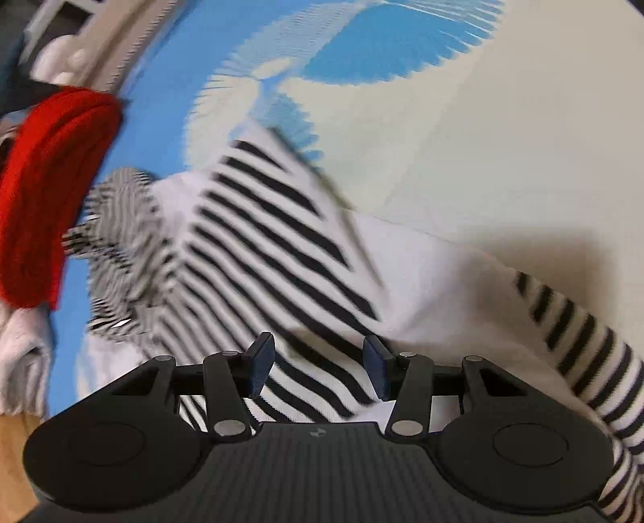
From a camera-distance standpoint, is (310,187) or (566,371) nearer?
(566,371)

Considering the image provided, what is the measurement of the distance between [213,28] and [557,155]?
22.86 inches

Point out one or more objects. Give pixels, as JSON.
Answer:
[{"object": "white fluffy cloth", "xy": [20, 346]}]

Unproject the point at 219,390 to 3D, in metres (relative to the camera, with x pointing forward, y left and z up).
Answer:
(0.074, 0.027, -0.032)

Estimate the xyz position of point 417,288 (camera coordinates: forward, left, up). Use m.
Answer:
(0.174, -0.058, -0.009)

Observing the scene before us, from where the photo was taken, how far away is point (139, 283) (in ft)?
1.00

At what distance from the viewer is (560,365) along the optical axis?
125 millimetres

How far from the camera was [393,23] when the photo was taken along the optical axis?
21.4 centimetres

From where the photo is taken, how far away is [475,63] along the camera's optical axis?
6.79 inches

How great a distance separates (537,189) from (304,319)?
18.0 centimetres

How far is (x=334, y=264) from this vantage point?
0.20 metres

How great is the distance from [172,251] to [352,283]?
21.9cm

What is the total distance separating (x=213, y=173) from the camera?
0.28 m

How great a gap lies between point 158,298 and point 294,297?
189mm

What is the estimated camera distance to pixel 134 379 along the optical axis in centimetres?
7.4

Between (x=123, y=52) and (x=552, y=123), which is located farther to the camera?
(x=123, y=52)

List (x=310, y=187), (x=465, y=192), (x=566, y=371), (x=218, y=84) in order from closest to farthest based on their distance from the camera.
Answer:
(x=566, y=371) → (x=465, y=192) → (x=310, y=187) → (x=218, y=84)

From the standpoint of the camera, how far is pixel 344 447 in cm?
5.2
